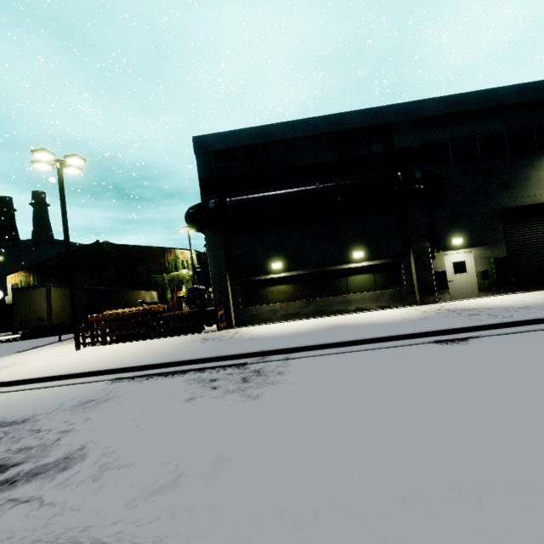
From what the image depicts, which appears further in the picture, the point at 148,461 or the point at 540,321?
the point at 540,321

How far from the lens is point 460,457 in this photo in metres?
3.27

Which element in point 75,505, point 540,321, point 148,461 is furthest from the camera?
point 540,321

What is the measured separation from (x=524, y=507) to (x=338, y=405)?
2677 mm

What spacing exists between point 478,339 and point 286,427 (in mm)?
6654

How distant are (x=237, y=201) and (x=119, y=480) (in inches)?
486

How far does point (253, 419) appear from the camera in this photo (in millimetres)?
4852

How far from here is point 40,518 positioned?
10.4 ft

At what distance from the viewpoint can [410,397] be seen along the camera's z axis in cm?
490

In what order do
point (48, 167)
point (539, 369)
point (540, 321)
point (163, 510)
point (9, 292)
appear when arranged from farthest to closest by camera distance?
point (9, 292) → point (48, 167) → point (540, 321) → point (539, 369) → point (163, 510)

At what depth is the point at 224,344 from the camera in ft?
34.2

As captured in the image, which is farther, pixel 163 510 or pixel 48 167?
pixel 48 167

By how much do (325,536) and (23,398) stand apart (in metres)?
9.51

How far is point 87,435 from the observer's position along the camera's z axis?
5.06 meters

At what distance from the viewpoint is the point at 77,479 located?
3.81 metres

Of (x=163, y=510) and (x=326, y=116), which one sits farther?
(x=326, y=116)

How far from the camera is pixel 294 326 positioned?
1233cm

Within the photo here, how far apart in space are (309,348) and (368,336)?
1897 mm

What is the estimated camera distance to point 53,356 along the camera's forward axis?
1290cm

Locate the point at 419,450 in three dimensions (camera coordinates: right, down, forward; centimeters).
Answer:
(188, 228, 346)

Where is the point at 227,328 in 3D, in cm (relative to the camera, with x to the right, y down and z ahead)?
(-246, 312, 1502)

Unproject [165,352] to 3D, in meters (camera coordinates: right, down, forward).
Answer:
(-4.10, 3.08, 10.45)

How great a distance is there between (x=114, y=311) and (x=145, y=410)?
37.8 feet
